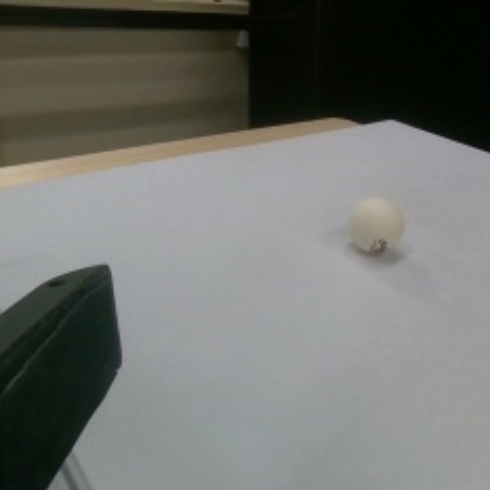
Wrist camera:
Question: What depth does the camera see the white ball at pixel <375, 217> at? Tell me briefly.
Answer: The z-distance from the camera to the white ball at pixel <375, 217> is 31.3 centimetres.

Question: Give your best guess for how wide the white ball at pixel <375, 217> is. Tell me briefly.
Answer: To fit around the white ball at pixel <375, 217>, the fingers should spread 3.6 centimetres.

